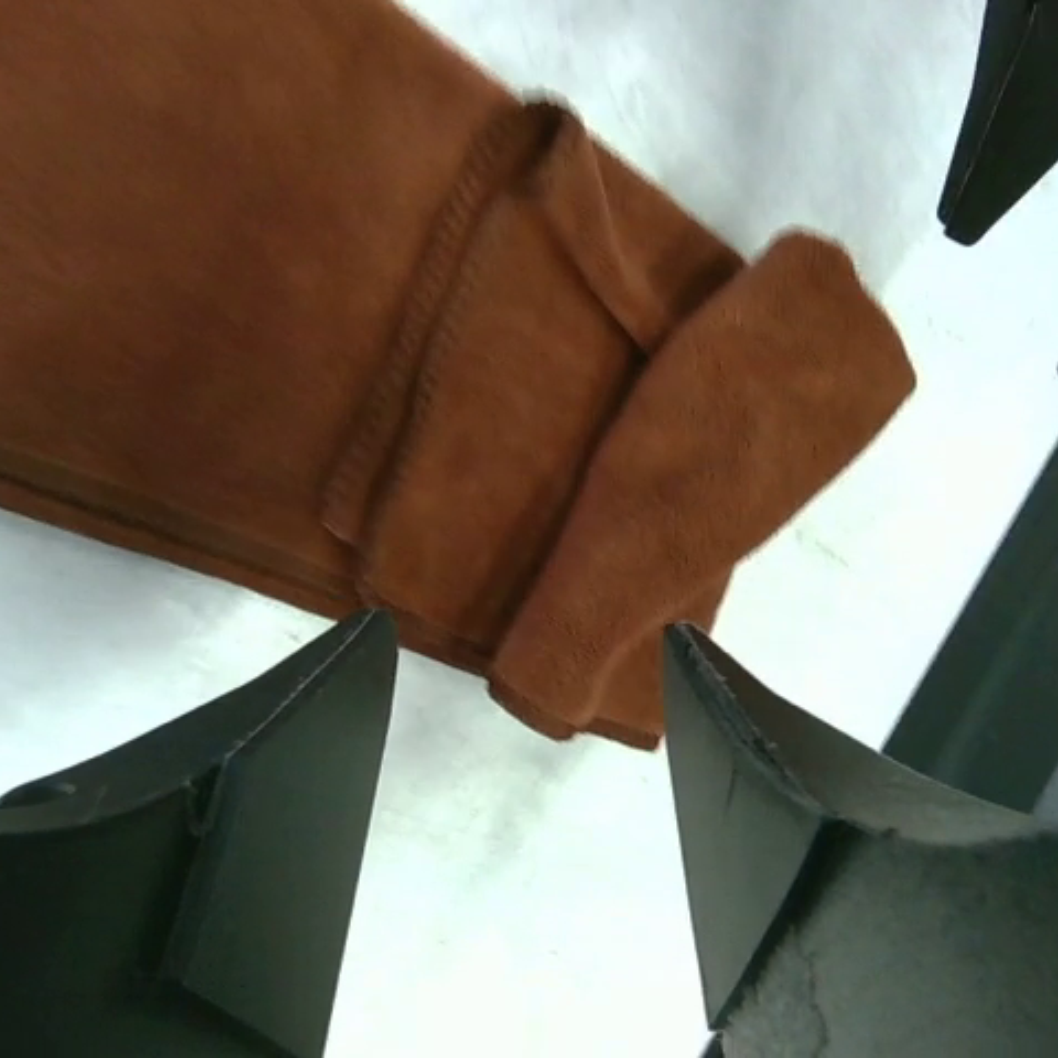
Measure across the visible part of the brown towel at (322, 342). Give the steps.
Real size ≈ 14.5 cm
Endpoints: (227, 579), (443, 44)
Size in pixels = √((443 - 227)² + (579 - 44)²) = 577 px
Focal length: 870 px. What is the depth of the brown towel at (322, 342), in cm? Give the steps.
Depth = focal length × real size / size in pixels = 870 × 14.5 / 577 = 21.9 cm
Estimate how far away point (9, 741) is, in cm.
20.2
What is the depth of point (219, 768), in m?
0.08
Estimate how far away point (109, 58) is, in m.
0.18
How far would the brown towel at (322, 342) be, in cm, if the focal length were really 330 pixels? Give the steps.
Depth = focal length × real size / size in pixels = 330 × 14.5 / 577 = 8.3 cm
